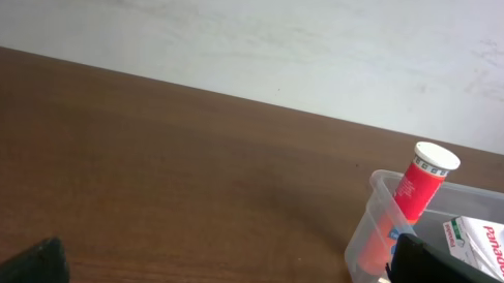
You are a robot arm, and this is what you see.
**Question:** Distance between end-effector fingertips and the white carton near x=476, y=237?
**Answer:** 31.4 centimetres

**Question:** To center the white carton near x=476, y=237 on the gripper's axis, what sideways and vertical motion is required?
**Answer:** 22.4 centimetres right, 14.7 centimetres down

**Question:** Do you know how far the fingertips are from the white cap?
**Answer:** 23.9 centimetres

